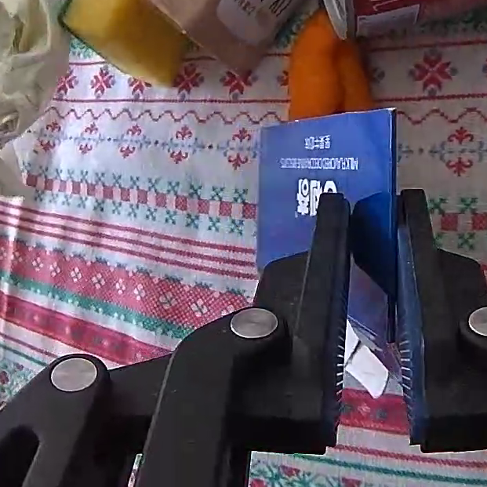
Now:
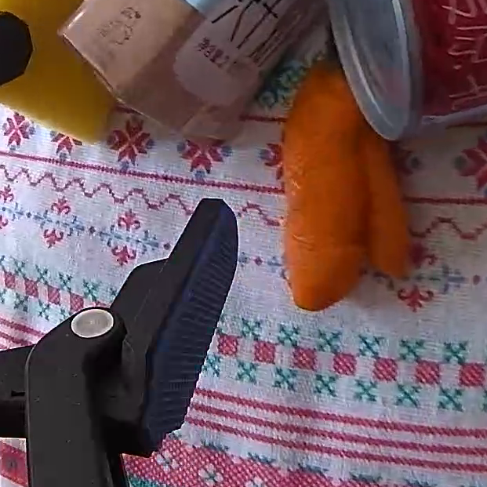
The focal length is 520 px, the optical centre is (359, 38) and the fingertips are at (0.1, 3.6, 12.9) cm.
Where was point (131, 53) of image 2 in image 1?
[190, 4]
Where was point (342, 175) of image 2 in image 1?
[324, 82]
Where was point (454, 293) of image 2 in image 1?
[405, 162]
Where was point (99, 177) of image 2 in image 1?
[163, 107]
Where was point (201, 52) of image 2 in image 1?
[235, 3]
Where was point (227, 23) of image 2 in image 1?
out of view
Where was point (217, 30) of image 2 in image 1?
out of view
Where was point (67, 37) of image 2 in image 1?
out of view
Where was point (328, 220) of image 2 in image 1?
[312, 114]
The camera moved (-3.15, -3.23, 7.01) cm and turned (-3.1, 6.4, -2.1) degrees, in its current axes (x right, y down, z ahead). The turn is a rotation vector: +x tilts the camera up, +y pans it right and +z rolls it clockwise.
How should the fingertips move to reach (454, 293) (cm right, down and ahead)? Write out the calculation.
Same point in image 1: (405, 162)
Lens distortion: too large to triangulate
Depth ≈ 12.4 cm
Right of the camera ≈ 2.5 cm
Down from the camera ≈ 6.8 cm
From the fingertips = (right, down, depth) - fingertips = (2.5, 6.8, 12.4) - (0.1, 3.6, 12.9) = (2.4, 3.2, -0.5) cm
Would the fingertips close on that exact spot? no
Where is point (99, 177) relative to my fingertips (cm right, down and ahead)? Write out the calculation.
Same point in image 1: (163, 107)
Lens distortion: too large to triangulate
Depth ≈ 15.8 cm
Right of the camera ≈ -8.9 cm
Down from the camera ≈ 4.8 cm
From the fingertips = (right, down, depth) - fingertips = (-8.9, 4.8, 15.8) - (0.1, 3.6, 12.9) = (-9.0, 1.2, 2.9) cm
Would the fingertips close on that exact spot? no
